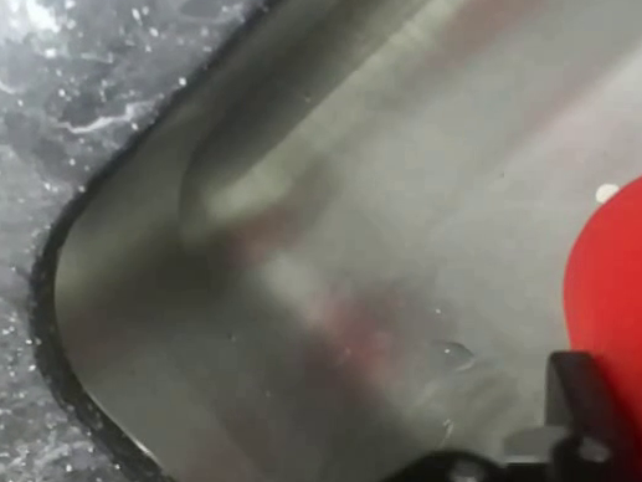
Looking at this photo, what's the depth of the spot at (431, 117) (cm)?
33.9 centimetres from the camera.
Looking at this photo, what's the depth of the spot at (122, 191) (cm)?
25.9 centimetres from the camera.
Looking at this photo, what's the depth of the spot at (174, 271) (cm)?
32.0 centimetres from the camera.
Looking at this photo, what's the depth of the spot at (409, 15) (cm)?
32.5 centimetres from the camera.
Looking at this photo, what's the depth of the spot at (217, 309) (cm)?
33.7 centimetres from the camera.
Looking at this photo, what's the depth of the spot at (200, 180) (cm)?
33.5 centimetres from the camera.
What's the distance to the spot at (76, 96) from the camera position (cm)?
That's 21.5 centimetres.
How far does the spot at (122, 191) sit from the spot at (217, 309) (cm)?
Just about 8.8 centimetres.
